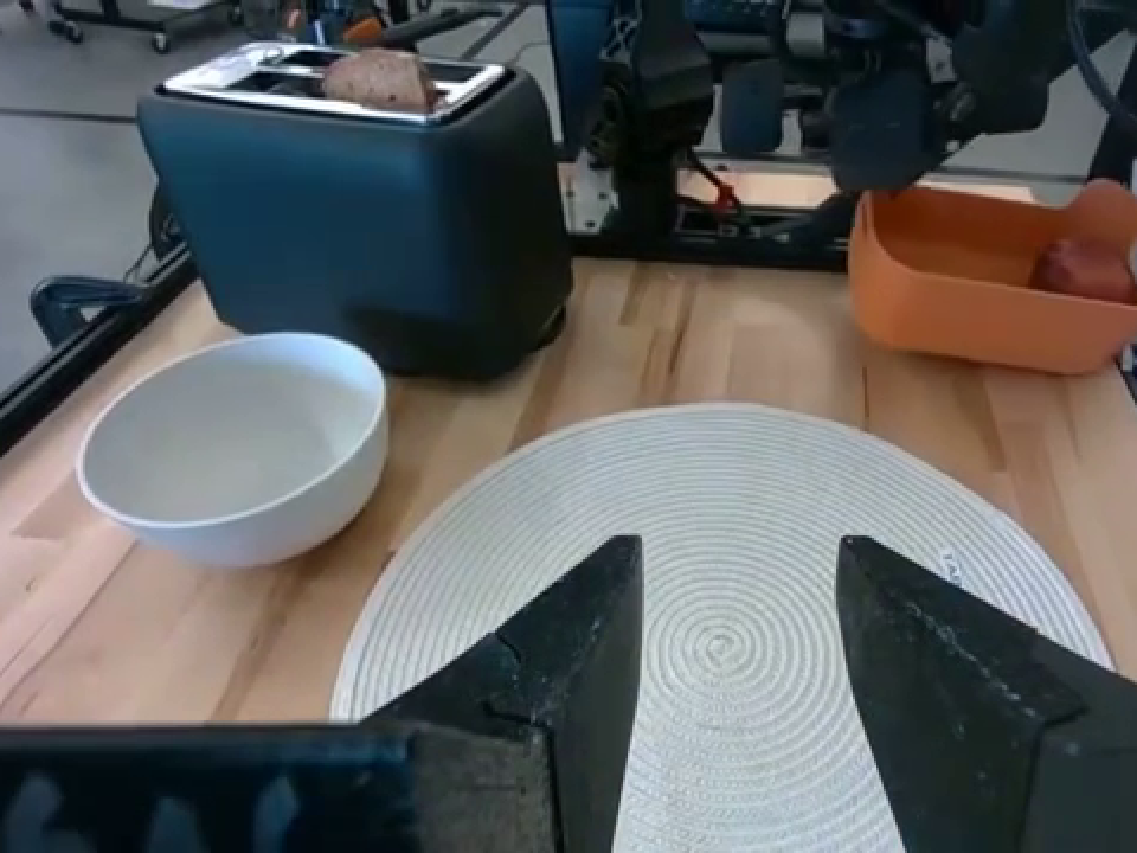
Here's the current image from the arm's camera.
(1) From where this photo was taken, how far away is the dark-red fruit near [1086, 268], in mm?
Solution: About 544 mm.
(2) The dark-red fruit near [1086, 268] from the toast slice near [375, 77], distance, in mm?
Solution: About 484 mm.
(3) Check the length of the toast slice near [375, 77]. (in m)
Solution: About 0.068 m.
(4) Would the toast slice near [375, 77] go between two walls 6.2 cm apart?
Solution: Yes.
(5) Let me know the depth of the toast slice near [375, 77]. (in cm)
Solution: About 43.0 cm.
